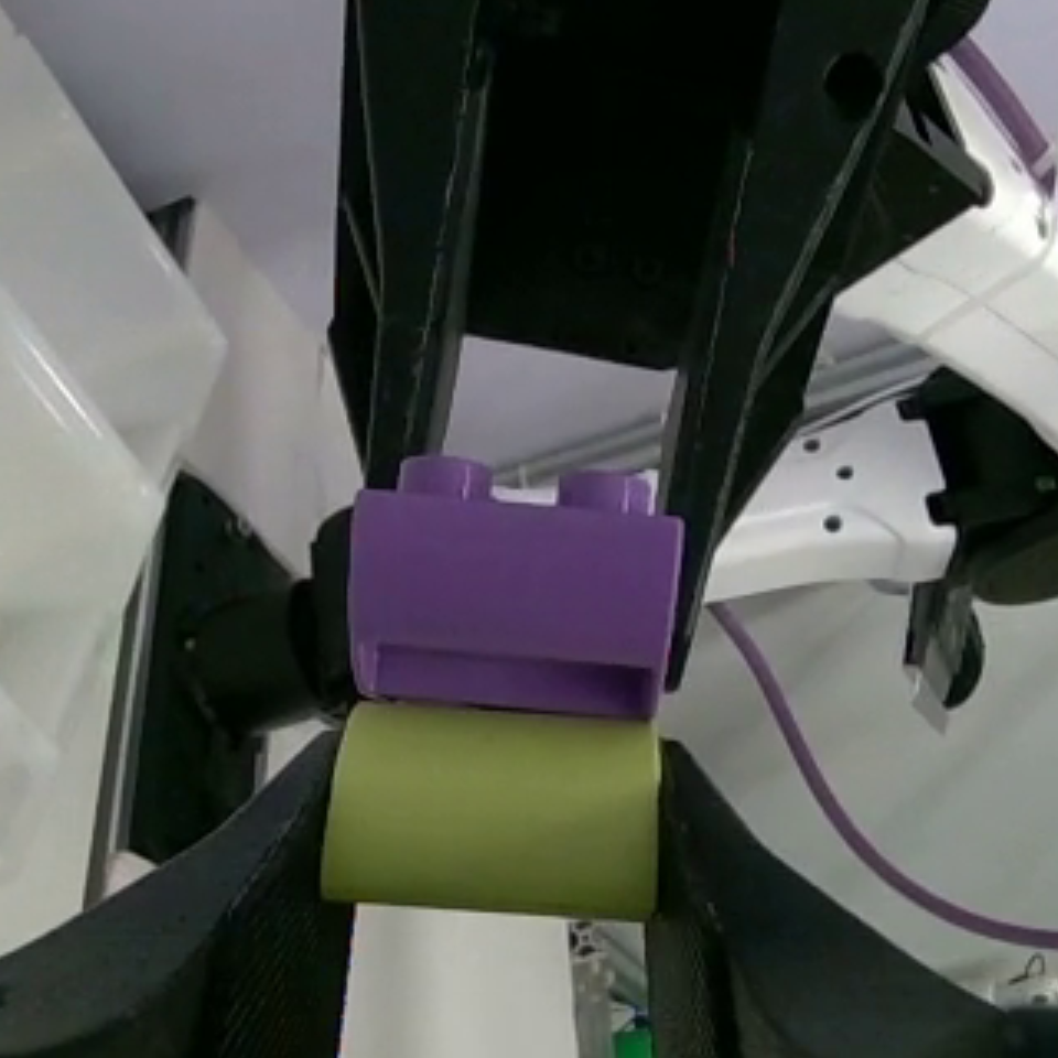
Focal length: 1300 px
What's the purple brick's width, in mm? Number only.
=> 21
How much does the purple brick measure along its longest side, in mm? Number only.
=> 31
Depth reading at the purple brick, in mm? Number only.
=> 123
